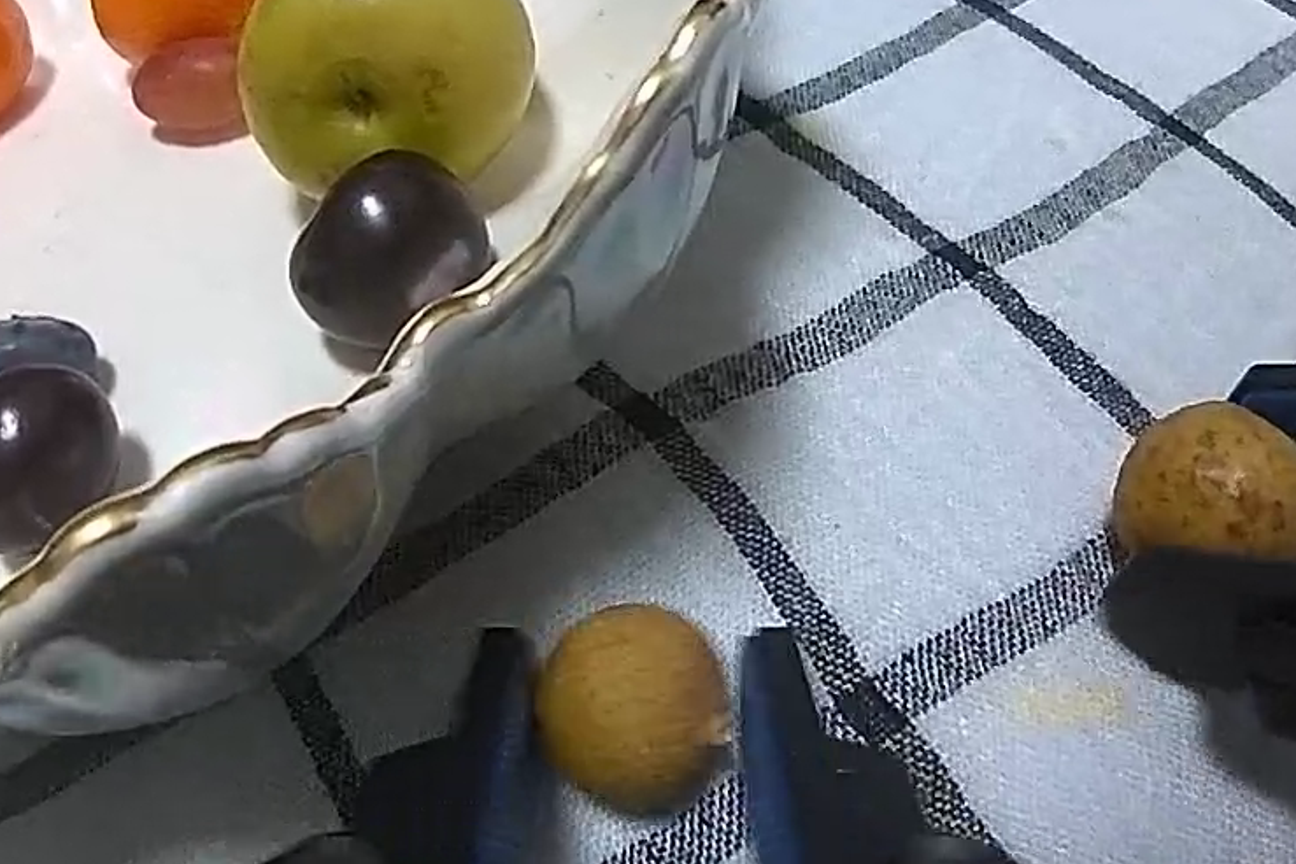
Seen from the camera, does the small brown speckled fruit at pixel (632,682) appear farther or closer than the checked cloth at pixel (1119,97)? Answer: closer
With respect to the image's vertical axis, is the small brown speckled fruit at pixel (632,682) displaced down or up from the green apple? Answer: down
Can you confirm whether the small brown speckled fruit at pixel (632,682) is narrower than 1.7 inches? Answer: Yes
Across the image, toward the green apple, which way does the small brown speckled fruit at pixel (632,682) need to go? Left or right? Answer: left
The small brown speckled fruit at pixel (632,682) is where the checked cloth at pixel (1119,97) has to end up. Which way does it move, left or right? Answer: left
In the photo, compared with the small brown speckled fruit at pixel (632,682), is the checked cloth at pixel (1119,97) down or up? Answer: up
